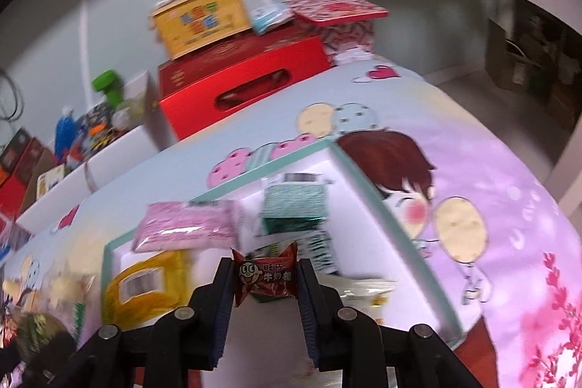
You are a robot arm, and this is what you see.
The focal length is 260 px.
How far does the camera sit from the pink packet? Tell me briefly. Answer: About 226 mm from the camera.
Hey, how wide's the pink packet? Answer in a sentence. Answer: I'd estimate 45 mm.
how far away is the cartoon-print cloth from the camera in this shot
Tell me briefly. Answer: Roughly 311 mm from the viewpoint.
